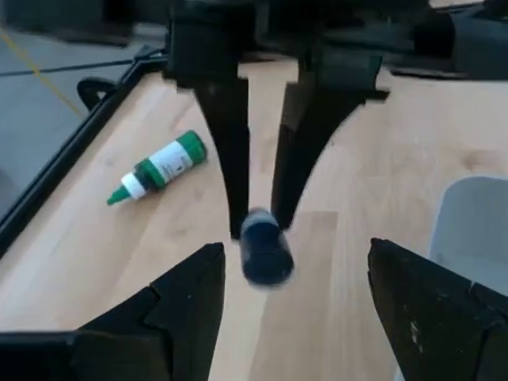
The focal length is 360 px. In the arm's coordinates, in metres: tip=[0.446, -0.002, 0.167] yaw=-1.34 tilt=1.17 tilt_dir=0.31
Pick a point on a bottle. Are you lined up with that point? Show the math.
Bottle: at (184, 154)
Going straight down, the gripper lands: below the image
Error right in the image ~ -0.121 m
Error up in the image ~ 0.243 m
Image right, in the arm's axes = (cos(yaw), sin(yaw)) = (cos(-1.34), sin(-1.34)) = (0.229, -0.973)
Image up, in the arm's axes = (-sin(yaw), cos(yaw)) = (0.973, 0.229)
Move = error right * image right + error up * image up = -0.121 * (0.229, -0.973) + 0.243 * (0.973, 0.229) = (0.209, 0.173) m
New position = tip + move = (0.446, -0.002) + (0.209, 0.173) = (0.655, 0.171) m
Distance to move = sqrt(0.209**2 + 0.173**2) = 0.271 m
Lined up (within 0.02 m)? 0.271 >= 0.02, so no
